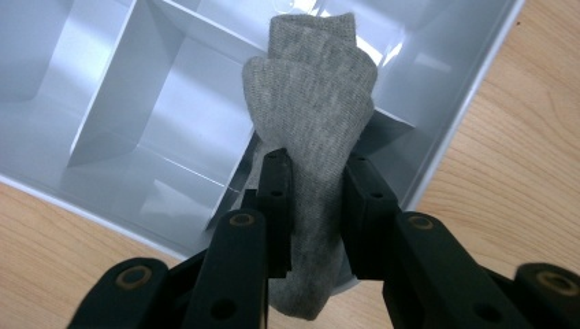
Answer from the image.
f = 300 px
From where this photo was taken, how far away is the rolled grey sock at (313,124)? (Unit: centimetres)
8.5 cm
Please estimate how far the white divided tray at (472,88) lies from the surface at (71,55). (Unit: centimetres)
19.8 cm
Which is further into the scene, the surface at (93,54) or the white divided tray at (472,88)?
The surface at (93,54)
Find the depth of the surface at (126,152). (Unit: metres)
0.162 m
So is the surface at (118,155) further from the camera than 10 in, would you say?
No
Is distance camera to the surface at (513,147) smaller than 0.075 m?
No
